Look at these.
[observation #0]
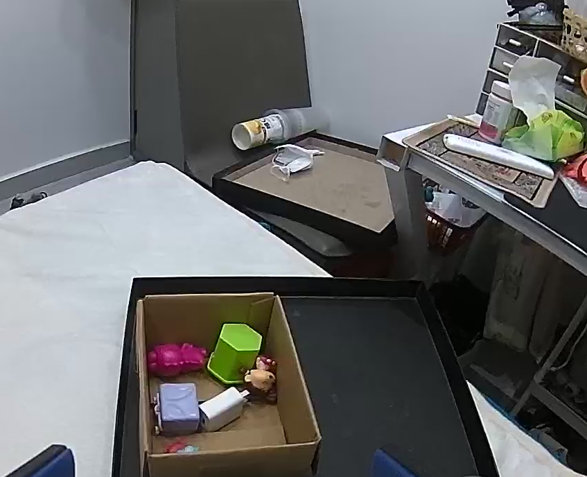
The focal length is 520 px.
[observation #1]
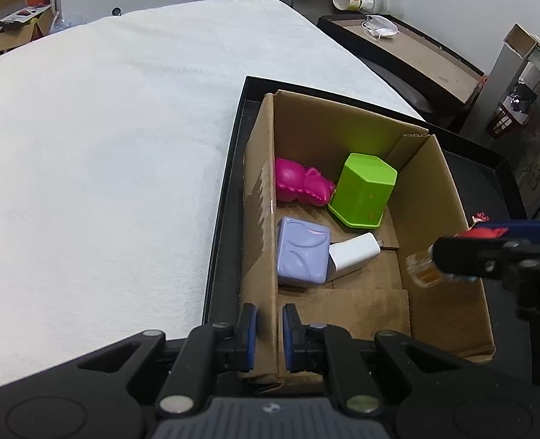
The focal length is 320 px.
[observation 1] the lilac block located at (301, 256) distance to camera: 220 millimetres
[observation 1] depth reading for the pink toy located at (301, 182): 268 millimetres
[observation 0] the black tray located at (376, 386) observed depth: 613 millimetres
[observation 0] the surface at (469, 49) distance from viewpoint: 1019 millimetres
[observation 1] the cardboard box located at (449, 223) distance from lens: 225 millimetres
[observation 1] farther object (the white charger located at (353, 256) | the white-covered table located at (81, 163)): the white-covered table
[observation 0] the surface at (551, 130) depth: 668 millimetres
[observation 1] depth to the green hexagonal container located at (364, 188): 255 millimetres
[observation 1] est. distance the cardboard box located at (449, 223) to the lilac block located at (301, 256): 124 millimetres
